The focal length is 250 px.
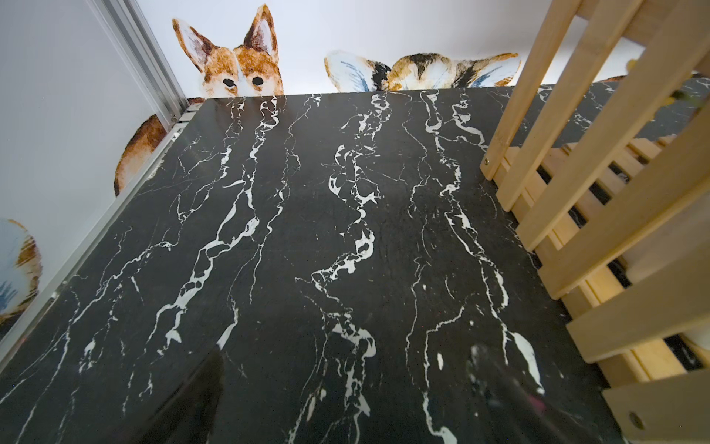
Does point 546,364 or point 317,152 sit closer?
point 546,364

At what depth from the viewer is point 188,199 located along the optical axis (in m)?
0.254

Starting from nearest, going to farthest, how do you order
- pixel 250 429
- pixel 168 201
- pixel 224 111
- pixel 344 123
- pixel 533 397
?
pixel 533 397
pixel 250 429
pixel 168 201
pixel 344 123
pixel 224 111

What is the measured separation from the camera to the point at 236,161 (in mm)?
289

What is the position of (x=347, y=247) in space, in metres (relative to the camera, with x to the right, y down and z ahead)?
(0.000, 0.024, 0.208)

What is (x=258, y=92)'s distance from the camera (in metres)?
0.411

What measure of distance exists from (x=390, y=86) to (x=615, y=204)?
13.46 inches

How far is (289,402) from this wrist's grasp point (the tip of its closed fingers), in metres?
0.079

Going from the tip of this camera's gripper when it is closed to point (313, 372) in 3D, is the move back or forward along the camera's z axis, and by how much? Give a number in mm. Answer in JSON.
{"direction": "forward", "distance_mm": 58}

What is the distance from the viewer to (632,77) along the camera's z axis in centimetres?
11.3

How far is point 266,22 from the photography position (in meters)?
0.343

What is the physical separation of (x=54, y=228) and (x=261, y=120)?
247 millimetres

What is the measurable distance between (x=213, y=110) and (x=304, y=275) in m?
0.304

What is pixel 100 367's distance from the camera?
0.161 m

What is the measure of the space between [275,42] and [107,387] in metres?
0.398

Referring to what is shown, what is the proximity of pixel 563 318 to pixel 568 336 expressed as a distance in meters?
0.011

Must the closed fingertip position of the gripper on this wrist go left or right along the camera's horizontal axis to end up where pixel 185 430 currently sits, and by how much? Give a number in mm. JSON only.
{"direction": "left", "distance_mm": 46}

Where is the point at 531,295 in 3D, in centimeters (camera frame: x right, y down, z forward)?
(13.0, 5.2, 17.5)

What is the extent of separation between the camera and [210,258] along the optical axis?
0.687 ft

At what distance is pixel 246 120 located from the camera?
0.344m

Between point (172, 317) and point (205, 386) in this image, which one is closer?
point (205, 386)

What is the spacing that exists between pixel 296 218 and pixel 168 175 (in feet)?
0.547

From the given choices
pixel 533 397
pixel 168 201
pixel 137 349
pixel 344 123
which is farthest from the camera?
pixel 344 123

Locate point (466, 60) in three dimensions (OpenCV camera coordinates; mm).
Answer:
(178, -220, 371)

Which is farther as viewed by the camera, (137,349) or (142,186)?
(142,186)

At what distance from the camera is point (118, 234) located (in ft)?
0.755

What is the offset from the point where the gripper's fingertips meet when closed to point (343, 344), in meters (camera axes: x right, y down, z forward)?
(-0.003, 0.028, 0.067)
